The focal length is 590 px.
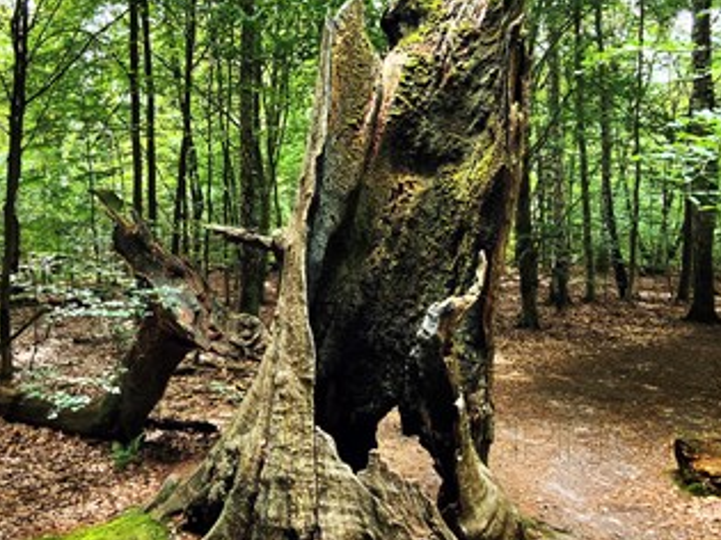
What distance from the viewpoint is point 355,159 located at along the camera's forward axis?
4347mm

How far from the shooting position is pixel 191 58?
1054cm

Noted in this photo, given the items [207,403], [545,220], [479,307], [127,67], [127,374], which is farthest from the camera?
[545,220]

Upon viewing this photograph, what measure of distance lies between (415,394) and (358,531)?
2.86ft

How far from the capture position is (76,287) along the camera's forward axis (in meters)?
6.44

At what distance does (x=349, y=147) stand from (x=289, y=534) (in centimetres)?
257

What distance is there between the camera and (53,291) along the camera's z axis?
5968 millimetres

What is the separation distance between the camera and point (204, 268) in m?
12.8

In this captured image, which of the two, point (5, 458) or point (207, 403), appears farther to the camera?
point (207, 403)

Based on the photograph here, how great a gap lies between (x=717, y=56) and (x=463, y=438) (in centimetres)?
1437

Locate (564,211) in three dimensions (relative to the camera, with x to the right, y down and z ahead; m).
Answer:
(4.73, -1.51, 14.77)

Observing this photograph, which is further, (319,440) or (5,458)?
(5,458)

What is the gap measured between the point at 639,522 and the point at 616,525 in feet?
0.76

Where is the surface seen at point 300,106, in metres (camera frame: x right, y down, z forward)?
(-1.60, -4.29, 14.74)

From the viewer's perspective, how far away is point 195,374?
9163mm

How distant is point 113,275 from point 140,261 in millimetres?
393

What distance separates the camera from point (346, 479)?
3.59 meters

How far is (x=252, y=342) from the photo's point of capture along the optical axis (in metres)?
8.19

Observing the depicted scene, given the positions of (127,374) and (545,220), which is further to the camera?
(545,220)

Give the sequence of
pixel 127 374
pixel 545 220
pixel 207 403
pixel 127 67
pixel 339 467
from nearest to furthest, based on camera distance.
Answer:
pixel 339 467
pixel 127 374
pixel 207 403
pixel 127 67
pixel 545 220

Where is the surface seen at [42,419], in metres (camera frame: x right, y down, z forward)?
(-3.76, 1.73, 6.73)

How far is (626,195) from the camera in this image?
25.1 meters

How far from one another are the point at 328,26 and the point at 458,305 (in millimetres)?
2539
